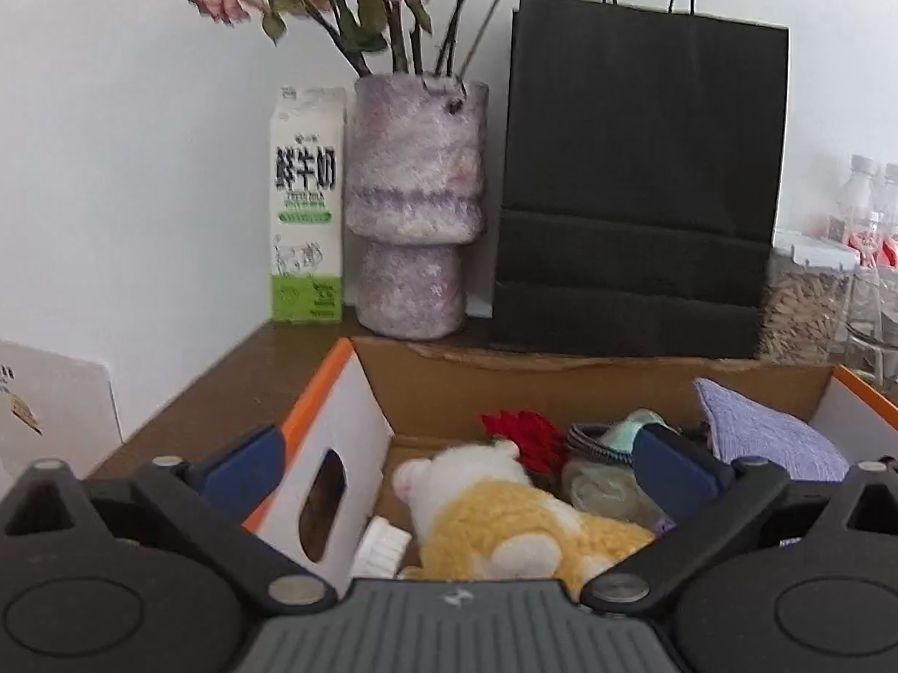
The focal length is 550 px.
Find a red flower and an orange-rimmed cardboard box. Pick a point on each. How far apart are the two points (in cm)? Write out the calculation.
Red flower: pixel (525, 431), depth: about 29.0 cm
Orange-rimmed cardboard box: pixel (613, 372), depth: about 32.4 cm
Gap in the image plane: about 6.4 cm
Depth gap = 32.4 - 29.0 = 3.4 cm
Total distance = sqrt(gap in the image plane^2 + depth gap^2) = sqrt(6.4^2 + 3.4^2) = 7.2 cm
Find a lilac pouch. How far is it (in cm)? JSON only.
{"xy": [768, 438], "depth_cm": 23.0}
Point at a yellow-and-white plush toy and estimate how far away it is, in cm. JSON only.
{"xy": [502, 512], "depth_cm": 18.3}
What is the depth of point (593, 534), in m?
0.192
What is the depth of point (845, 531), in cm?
6.2
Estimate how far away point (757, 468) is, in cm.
9.0
